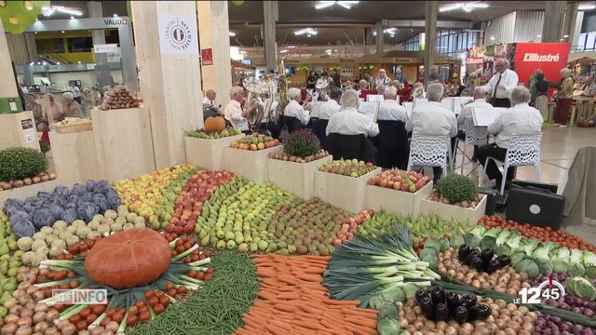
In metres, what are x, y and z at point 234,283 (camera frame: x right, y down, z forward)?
(-0.42, 0.77, 2.60)

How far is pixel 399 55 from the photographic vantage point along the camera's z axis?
65.8ft

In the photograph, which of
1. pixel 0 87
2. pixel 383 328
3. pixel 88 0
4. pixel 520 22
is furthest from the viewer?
pixel 520 22

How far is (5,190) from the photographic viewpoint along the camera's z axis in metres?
3.51

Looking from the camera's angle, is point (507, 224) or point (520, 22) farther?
point (520, 22)

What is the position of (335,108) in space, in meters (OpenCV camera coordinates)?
(0.65, -1.02, 6.75)

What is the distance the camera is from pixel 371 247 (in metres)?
2.75

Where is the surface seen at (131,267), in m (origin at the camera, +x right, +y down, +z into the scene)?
(-1.03, 0.62, 2.42)

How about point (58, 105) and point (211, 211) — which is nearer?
point (211, 211)

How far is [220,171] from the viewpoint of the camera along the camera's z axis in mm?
4426

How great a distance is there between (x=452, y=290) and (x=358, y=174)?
166cm

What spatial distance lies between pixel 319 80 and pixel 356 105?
3710 mm

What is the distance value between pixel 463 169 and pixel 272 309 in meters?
5.17

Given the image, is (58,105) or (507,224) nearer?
(507,224)

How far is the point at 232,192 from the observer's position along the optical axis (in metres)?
3.99

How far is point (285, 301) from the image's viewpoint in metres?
2.43

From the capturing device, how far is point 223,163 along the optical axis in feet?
14.8

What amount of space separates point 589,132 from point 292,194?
10038 mm

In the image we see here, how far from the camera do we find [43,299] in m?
2.39

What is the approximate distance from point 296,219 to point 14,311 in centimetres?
209

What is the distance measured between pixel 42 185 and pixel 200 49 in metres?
4.89

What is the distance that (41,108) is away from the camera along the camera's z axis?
891cm

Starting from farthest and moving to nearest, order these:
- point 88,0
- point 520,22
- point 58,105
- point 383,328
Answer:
point 520,22 > point 88,0 > point 58,105 > point 383,328
